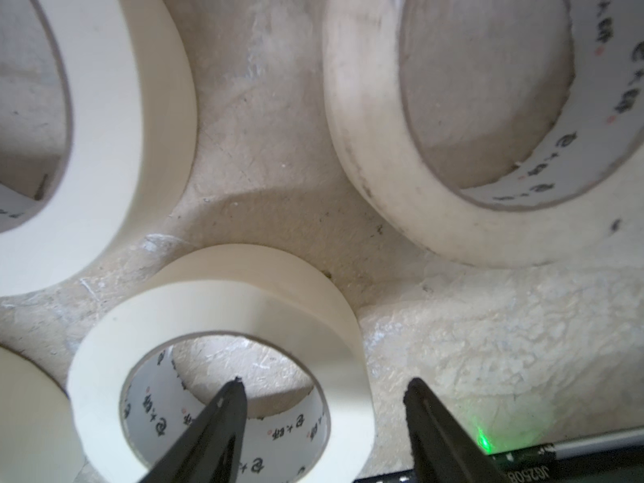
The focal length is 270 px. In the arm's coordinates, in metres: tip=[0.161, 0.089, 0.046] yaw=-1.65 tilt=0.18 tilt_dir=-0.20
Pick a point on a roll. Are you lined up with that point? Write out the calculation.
Roll: pixel (248, 290)
Where the gripper would land: (323, 383)
Offset right in the picture: about -0.025 m
Offset up in the picture: about 0.036 m
Picture right, in the arm's axes = (cos(yaw), sin(yaw)) = (cos(-1.65), sin(-1.65)) = (-0.079, -0.997)
Picture up, in the arm's axes = (-sin(yaw), cos(yaw)) = (0.997, -0.079)
Move = offset right * picture right + offset up * picture up = -0.025 * (-0.079, -0.997) + 0.036 * (0.997, -0.079) = (0.038, 0.022) m
Goal = tip + move = (0.161, 0.089) + (0.038, 0.022) = (0.199, 0.111) m
Length of the move = sqrt(0.038^2 + 0.022^2) = 0.044 m
Lined up (within 0.02 m)? 0.044 >= 0.02, so no
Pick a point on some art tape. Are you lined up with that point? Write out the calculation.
Art tape: pixel (628, 135)
Where the gripper would land: (323, 383)
Offset right in the picture: about 0.094 m
Offset up in the picture: about 0.082 m
Picture right, in the arm's axes = (cos(yaw), sin(yaw)) = (cos(-1.65), sin(-1.65)) = (-0.079, -0.997)
Picture up, in the arm's axes = (-sin(yaw), cos(yaw)) = (0.997, -0.079)
Move = offset right * picture right + offset up * picture up = 0.094 * (-0.079, -0.997) + 0.082 * (0.997, -0.079) = (0.074, -0.100) m
Goal = tip + move = (0.161, 0.089) + (0.074, -0.100) = (0.235, -0.011) m
Length of the move = sqrt(0.074^2 + (-0.100)^2) = 0.124 m
Lined up (within 0.02 m)? 0.124 >= 0.02, so no
